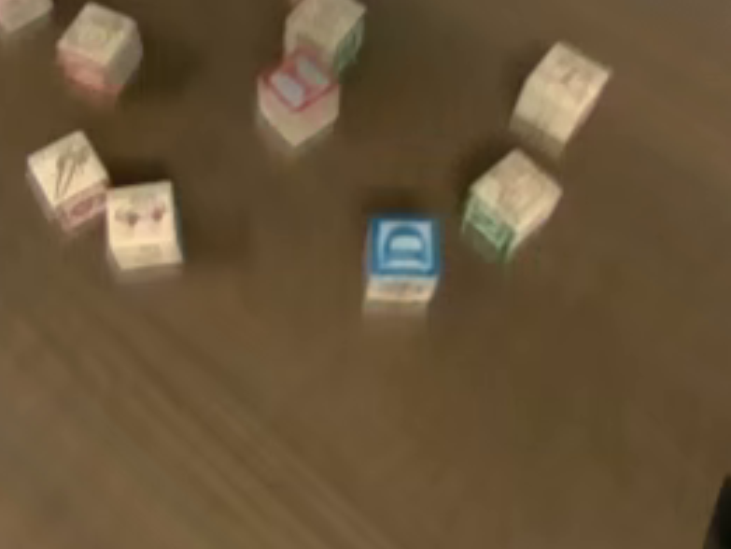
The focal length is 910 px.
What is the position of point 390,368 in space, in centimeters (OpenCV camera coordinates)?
(1.0, 4.1, 42.0)

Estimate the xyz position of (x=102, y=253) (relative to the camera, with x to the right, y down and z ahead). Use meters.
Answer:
(-0.128, -0.010, 0.432)

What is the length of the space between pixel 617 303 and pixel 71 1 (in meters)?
0.33

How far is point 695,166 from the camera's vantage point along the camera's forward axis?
18.42 inches

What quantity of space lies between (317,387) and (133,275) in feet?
0.34

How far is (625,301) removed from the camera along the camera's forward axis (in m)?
0.44

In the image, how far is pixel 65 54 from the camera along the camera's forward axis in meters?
0.44

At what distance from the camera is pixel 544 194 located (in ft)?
1.39

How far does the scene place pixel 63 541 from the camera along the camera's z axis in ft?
1.26

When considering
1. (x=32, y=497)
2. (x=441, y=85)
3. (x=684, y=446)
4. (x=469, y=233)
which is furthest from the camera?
(x=441, y=85)

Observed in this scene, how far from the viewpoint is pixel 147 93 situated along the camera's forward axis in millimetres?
465

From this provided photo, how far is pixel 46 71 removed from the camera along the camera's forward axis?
18.39 inches

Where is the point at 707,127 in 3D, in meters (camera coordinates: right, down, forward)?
(0.172, -0.076, 0.477)

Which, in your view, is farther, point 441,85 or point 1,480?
point 441,85

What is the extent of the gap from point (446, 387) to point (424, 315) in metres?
0.04

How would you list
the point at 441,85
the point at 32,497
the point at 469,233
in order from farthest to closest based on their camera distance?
the point at 441,85
the point at 469,233
the point at 32,497

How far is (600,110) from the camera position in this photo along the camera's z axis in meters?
0.48

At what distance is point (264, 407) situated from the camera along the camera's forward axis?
0.41 m

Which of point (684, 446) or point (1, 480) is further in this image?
point (684, 446)

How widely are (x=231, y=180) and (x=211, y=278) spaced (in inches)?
2.08

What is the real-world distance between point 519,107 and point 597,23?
7.8cm

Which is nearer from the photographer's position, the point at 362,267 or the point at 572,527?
the point at 572,527

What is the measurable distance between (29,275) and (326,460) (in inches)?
6.51
